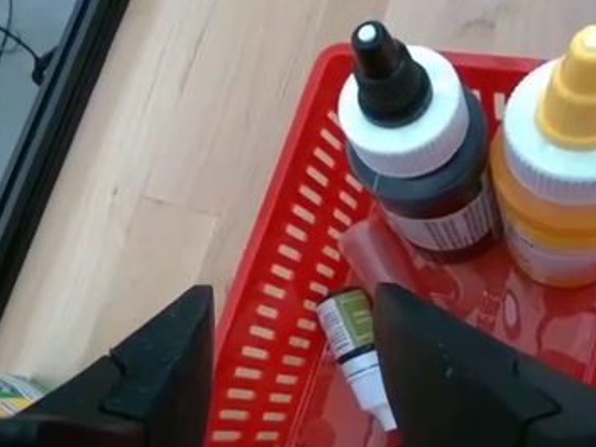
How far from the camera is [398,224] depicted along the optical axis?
0.511 ft

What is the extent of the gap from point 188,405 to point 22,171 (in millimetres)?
246

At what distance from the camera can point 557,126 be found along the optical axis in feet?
0.331

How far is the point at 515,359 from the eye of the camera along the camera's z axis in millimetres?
75

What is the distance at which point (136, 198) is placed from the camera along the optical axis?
0.264 meters

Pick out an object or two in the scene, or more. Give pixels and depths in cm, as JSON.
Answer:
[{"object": "white cap", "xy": [420, 151], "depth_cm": 11.8}, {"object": "yellow squeeze bottle", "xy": [578, 151], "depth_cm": 10.3}]

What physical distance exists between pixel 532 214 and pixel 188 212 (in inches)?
6.46

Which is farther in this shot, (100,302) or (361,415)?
(100,302)

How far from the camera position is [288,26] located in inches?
10.17

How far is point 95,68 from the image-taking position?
0.296 m

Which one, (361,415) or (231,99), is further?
(231,99)

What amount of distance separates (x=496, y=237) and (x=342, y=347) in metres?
0.062

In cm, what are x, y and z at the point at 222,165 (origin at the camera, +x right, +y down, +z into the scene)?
(-3.5, -2.7, 25.1)

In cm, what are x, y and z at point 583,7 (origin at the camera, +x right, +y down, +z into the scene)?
(10.4, -7.9, 21.0)

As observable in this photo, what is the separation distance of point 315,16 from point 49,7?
5.937 ft

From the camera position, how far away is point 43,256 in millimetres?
277

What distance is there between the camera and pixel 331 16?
25.0 cm

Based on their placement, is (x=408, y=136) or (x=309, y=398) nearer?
(x=408, y=136)
